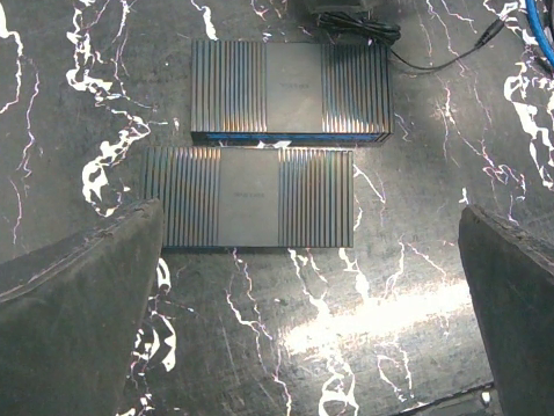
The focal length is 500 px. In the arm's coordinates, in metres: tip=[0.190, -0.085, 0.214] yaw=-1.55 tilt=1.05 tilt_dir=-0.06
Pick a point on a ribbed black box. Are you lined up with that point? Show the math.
Ribbed black box: pixel (299, 92)
Spot straight below the gripper: (272, 227)
Offset right in the picture ≈ 0.017 m
Offset up in the picture ≈ 0.092 m
Picture right, in the arm's axes = (cos(yaw), sin(yaw)) = (cos(-1.55), sin(-1.55)) = (0.021, -1.000)
Picture up, in the arm's axes = (-sin(yaw), cos(yaw)) = (1.000, 0.021)
Move = offset right · picture right + offset up · picture up = 0.017 · (0.021, -1.000) + 0.092 · (1.000, 0.021) = (0.092, -0.015) m
Goal = tip + move = (0.190, -0.085) + (0.092, -0.015) = (0.282, -0.100) m
Distance to move = √(0.092² + (-0.015)²) = 0.093 m
Lined up (within 0.02 m)? 0.093 ≥ 0.02, so no
